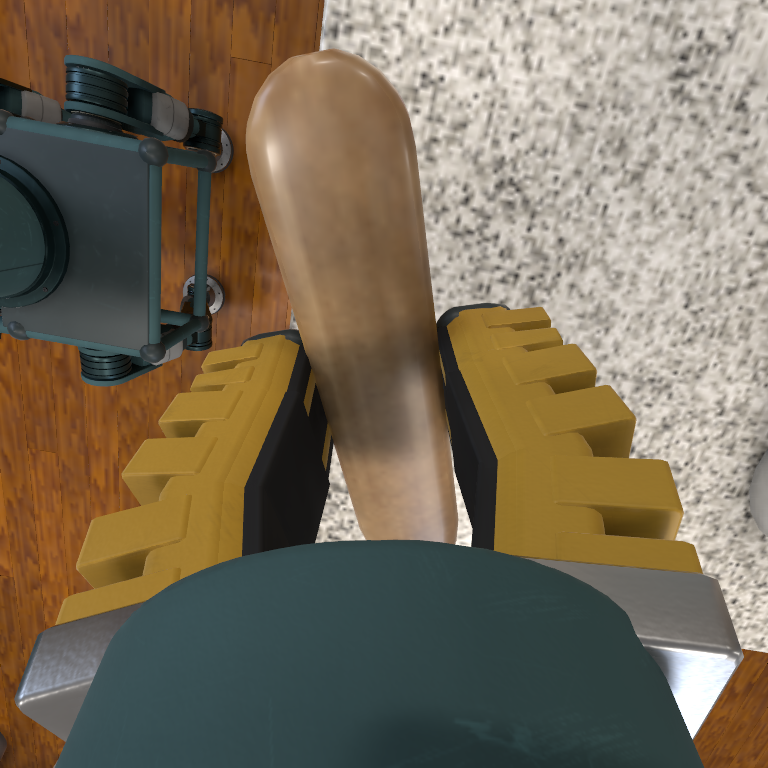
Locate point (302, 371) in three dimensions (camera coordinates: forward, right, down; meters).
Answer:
(0.107, -0.018, -0.003)

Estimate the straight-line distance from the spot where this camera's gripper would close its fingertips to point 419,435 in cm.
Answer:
1.4

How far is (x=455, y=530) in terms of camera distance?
0.148 metres

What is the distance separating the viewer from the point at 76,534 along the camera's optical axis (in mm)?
1445

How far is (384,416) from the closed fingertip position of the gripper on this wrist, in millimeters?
4

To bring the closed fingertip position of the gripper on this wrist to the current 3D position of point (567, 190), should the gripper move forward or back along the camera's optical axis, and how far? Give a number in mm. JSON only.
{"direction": "forward", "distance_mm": 135}

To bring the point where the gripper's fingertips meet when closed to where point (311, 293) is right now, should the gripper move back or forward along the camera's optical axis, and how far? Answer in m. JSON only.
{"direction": "back", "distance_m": 0.019}

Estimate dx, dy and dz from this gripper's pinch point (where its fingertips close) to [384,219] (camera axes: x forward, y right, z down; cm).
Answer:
(-2.8, 0.1, -3.4)

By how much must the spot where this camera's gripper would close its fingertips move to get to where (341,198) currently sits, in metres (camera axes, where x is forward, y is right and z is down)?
(-0.030, -0.007, -0.037)

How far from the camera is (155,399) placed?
1.279 m

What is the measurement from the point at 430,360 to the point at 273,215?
0.045m

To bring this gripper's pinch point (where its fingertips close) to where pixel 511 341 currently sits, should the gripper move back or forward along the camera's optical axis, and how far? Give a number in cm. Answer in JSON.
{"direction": "back", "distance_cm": 2.0}

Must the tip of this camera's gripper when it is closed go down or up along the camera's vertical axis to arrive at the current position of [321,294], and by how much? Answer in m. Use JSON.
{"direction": "up", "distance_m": 0.022}

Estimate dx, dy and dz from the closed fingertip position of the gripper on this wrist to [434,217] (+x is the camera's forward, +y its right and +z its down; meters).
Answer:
(0.142, 0.027, -0.091)

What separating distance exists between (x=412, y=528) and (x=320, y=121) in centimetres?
10.8

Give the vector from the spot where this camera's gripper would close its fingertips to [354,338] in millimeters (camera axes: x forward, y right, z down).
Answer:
(-13, -6, -13)

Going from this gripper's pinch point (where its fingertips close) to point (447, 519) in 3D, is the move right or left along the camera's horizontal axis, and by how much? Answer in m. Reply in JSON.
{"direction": "right", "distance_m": 0.019}

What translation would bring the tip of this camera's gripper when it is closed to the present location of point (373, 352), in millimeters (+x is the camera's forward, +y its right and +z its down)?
(-11, -2, -10)

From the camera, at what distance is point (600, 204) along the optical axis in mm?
255

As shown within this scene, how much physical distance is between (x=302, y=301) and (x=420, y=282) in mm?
24
